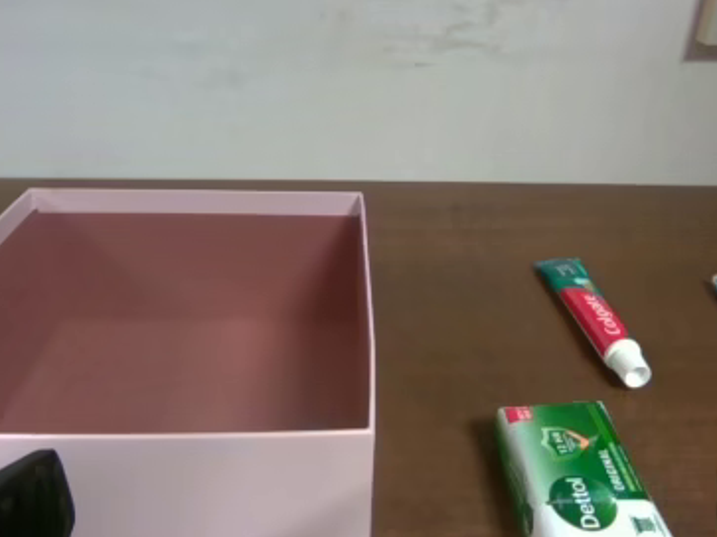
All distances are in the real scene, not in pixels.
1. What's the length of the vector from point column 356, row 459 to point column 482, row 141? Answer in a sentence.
The actual distance between point column 356, row 459 and point column 482, row 141 is close to 45.4 cm.
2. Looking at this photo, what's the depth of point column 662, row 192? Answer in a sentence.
In this image, the depth of point column 662, row 192 is roughly 62.8 cm.
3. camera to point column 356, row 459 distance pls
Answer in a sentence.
Measured from the camera, point column 356, row 459 is 22.1 cm away.
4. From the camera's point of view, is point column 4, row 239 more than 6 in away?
yep
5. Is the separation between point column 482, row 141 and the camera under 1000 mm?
yep
